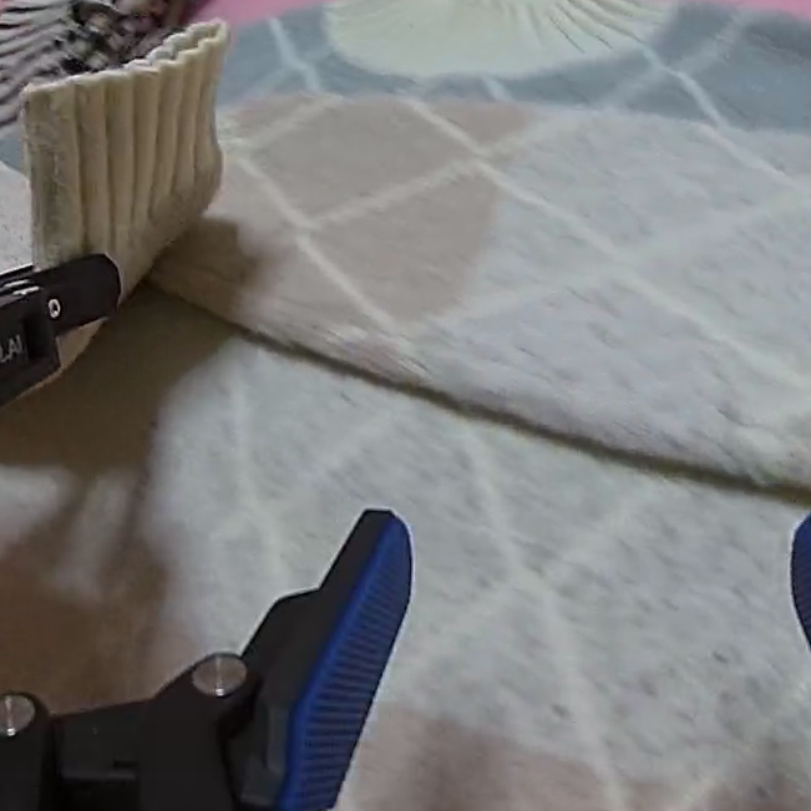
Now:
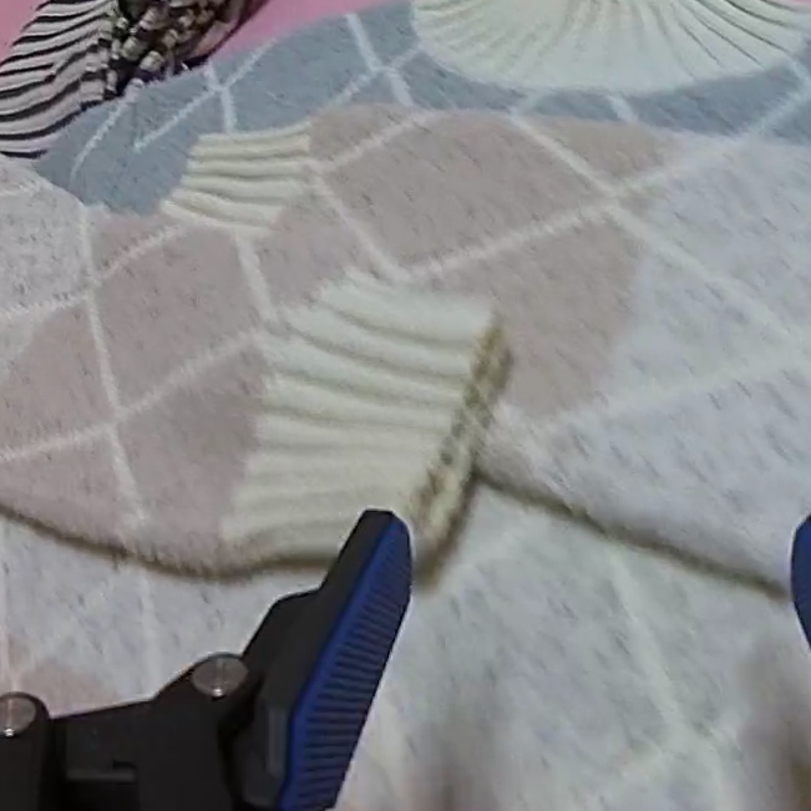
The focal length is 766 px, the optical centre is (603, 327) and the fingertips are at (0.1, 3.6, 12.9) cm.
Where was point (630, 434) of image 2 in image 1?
[482, 328]
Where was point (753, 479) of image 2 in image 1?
[579, 358]
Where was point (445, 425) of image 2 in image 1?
[333, 333]
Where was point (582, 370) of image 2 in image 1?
[446, 285]
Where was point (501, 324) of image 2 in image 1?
[384, 256]
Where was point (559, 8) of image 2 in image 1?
[450, 10]
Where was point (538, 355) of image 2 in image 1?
[412, 276]
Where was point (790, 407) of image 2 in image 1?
[615, 309]
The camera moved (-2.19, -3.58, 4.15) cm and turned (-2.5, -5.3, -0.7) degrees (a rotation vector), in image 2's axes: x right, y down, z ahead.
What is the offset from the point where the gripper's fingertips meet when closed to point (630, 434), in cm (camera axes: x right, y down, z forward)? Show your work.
Same point in image 1: (482, 328)
Lens distortion: small
Without the rotation = (482, 328) rotated by (2.5, 5.3, 0.7) degrees = (554, 294)
Shift in y = 294 - 434 = -140 px
Pixels from centre = 294 - 327 = -33 px
Depth = (focal length * move down - pixels from centre * move ahead) / shift = (766 * (-3.58) - (-33) * 4.15) / (-140) = (-2742.28 - (-136.95)) / (-140) = -2605.33 / (-140) = 18.6 cm
Right of the camera = (x - centre x) * depth / focal length = (630 - 603) * 18.6 / 766 = 0.7 cm
Down from the camera = (y - centre y) * depth / focal length = (434 - 327) * 18.6 / 766 = 2.6 cm
Offset = (right, down, depth) - fingertips = (0.7, 2.6, 18.6) - (0.1, 3.6, 12.9) = (0.6, -1.0, 5.7) cm
Would the fingertips close on that exact spot? no
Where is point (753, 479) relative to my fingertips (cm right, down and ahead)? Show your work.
Same point in image 1: (579, 358)
Lens distortion: small
Without the rotation = (579, 358) rotated by (2.5, 5.3, 0.7) degrees = (650, 325)
Shift in y = 325 - 479 = -154 px
Pixels from centre = 325 - 327 = -2 px
Depth = (focal length * move down - pixels from centre * move ahead) / shift = (766 * (-3.58) - (-2) * 4.15) / (-154) = (-2742.28 - (-8.3)) / (-154) = -2733.98 / (-154) = 17.8 cm
Right of the camera ≈ 3.6 cm
Down from the camera ≈ 3.6 cm
Offset = (right, down, depth) - fingertips = (3.6, 3.6, 17.8) - (0.1, 3.6, 12.9) = (3.5, 0.0, 4.9) cm
Would the fingertips close on that exact spot? no
